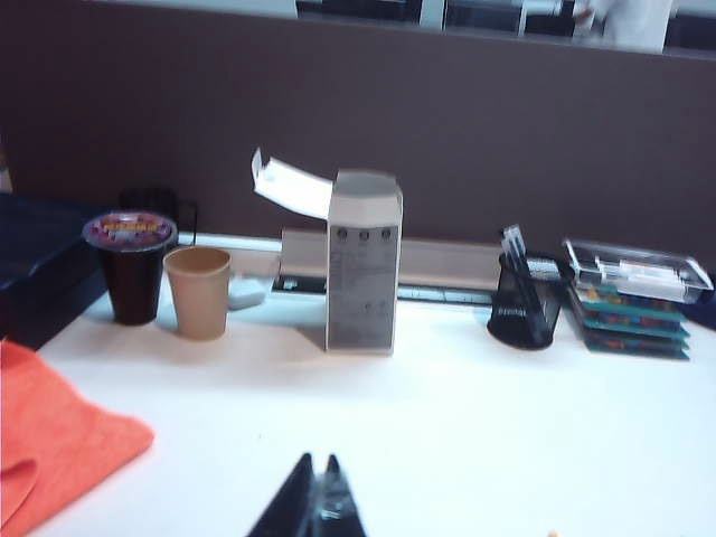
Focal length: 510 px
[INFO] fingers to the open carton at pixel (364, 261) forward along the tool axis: 0.412 m
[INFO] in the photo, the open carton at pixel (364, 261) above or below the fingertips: above
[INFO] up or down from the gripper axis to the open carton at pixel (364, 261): down
